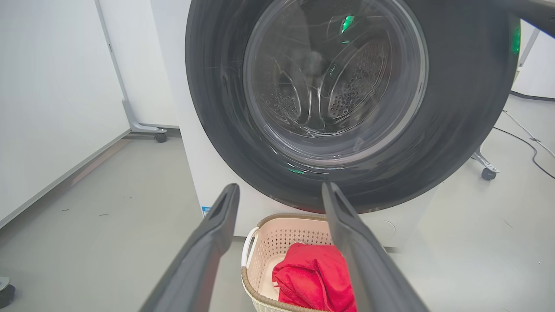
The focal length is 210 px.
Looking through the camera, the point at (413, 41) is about 310 millimeters away.
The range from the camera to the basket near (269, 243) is 501 millimeters.
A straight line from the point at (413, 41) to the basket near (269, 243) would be 484 millimeters long.
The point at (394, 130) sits 367 millimeters from the camera.
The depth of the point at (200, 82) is 337 millimeters.
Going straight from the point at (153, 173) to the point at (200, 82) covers 658 millimeters.
